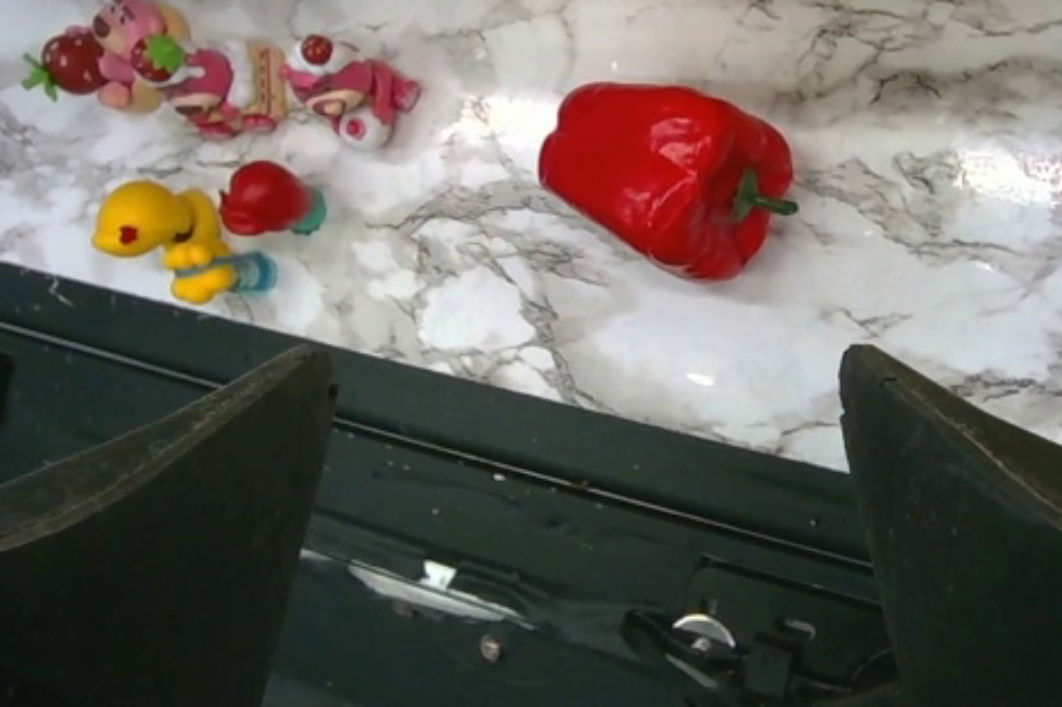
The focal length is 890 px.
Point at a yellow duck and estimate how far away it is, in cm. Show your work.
Pixel: (146, 218)
Edges: (110, 196), (239, 276)
Span in pixels = √((239 − 110)² + (276 − 196)²) = 152 px
Actual span ≈ 7.3 cm
Distance = focal length × actual span ÷ span in pixels = 890 × 7.3 ÷ 152 = 42.7 cm
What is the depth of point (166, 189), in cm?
47.4
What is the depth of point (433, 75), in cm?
42.5
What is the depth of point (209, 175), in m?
0.466
